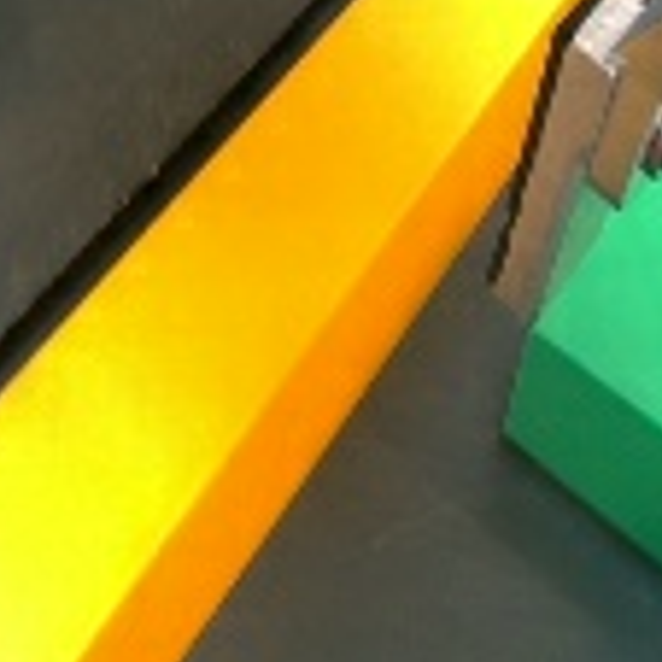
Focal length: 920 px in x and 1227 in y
Measured from the camera, is pixel (73,301) farther than pixel (213,635)? Return a boolean.
=> true
Who's closer to the camera, pixel (612,96) or pixel (131,424)?
=> pixel (612,96)
i need the depth for pixel (571,500)
Measure in inches. No need to be exact. Number only.
=> 8
What's the length of the vector from pixel (612,96) to pixel (571,500) (inches)? No need to be exact. Number only.
=> 4
Determine the distance from pixel (131,424) to pixel (541,500). Measure in inches. No need to be exact. Number only.
=> 3
Tell me how far into the scene pixel (243,166) sits, measured from the camera. Measure in inches. No need to be exact. Number only.
=> 7
Estimate the camera's range to pixel (541,500). Measure in inches. No need to be exact. Number only.
=> 8
